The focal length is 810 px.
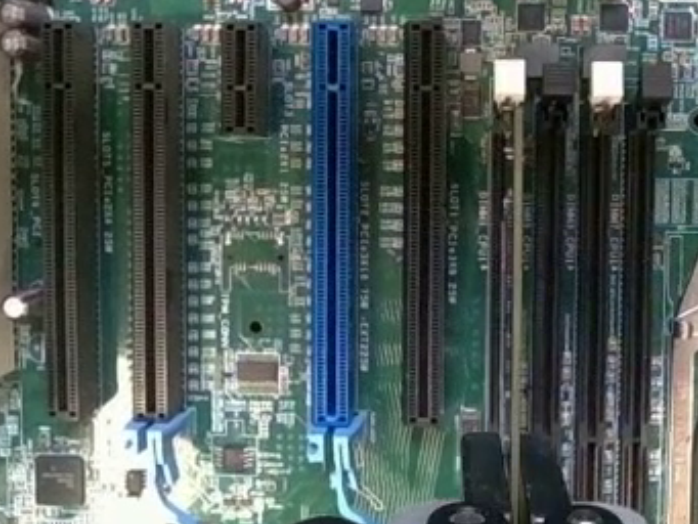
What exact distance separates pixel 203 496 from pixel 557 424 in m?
0.086

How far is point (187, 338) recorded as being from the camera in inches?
7.81

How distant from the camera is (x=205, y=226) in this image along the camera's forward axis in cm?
19.4

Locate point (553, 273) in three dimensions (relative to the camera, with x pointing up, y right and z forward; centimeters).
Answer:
(-0.3, 4.7, 18.1)

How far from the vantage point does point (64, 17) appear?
0.193 m

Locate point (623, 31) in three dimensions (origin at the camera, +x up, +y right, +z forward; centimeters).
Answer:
(5.3, 6.2, 17.5)

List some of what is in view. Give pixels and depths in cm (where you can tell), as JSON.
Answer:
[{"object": "ram", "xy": [514, 326]}, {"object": "white latch", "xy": [506, 78], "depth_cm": 16.5}]

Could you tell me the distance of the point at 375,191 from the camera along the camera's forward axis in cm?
18.7

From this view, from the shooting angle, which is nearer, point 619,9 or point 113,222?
point 619,9

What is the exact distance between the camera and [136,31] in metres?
0.181

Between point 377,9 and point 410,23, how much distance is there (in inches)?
0.52

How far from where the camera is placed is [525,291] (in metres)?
0.183

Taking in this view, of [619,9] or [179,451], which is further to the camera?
[179,451]

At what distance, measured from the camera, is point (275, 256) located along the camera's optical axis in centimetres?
19.2

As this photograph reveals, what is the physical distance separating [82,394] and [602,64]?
137 mm

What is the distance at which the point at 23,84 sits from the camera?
19.5 cm
